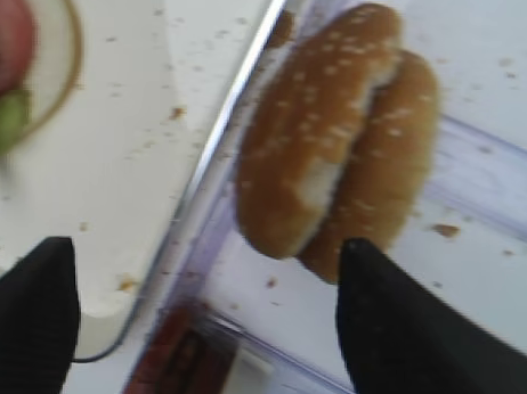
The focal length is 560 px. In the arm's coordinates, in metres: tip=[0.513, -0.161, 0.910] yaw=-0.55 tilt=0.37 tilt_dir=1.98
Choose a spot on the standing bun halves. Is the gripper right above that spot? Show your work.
Standing bun halves: pixel (335, 145)
Where the gripper would land: (254, 212)
Gap right in the picture ≈ 0.023 m
Gap up in the picture ≈ 0.024 m
Picture right, in the arm's axes = (cos(yaw), sin(yaw)) = (cos(-0.55), sin(-0.55)) = (0.853, -0.523)
Picture up, in the arm's axes = (-sin(yaw), cos(yaw)) = (0.523, 0.853)
Move = gap right × picture right + gap up × picture up = 0.023 × (0.853, -0.523) + 0.024 × (0.523, 0.853) = (0.032, 0.008) m
New position = tip + move = (0.513, -0.161) + (0.032, 0.008) = (0.545, -0.153) m
Length of the move = √(0.032² + 0.008²) = 0.033 m
Lined up (within 0.02 m)? 0.033 ≥ 0.02, so no
